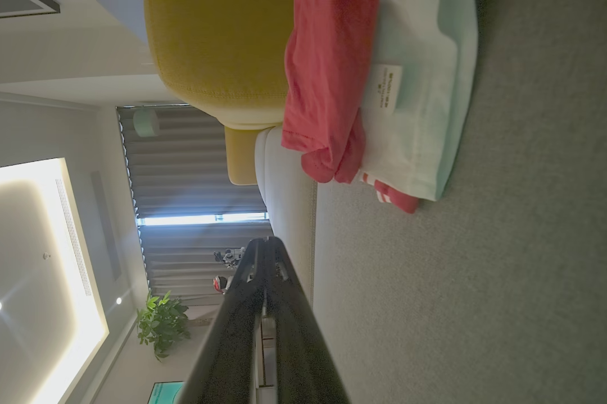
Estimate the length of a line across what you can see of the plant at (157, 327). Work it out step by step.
Real size ≈ 71.3 cm
Endpoints: (140, 343), (182, 305)
Size in pixels = √((182 − 140)² + (343 − 305)²) = 57 px
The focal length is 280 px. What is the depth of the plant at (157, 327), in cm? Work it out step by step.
Distance from the camera = focal length × real size ÷ size in pixels = 280 × 71.3 ÷ 57 = 350.2 cm
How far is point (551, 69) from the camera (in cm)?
9.7
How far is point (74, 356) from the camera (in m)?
3.114
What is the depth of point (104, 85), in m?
2.012
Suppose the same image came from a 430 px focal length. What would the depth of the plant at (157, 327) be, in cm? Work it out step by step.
Distance from the camera = focal length × real size ÷ size in pixels = 430 × 71.3 ÷ 57 = 537.9 cm
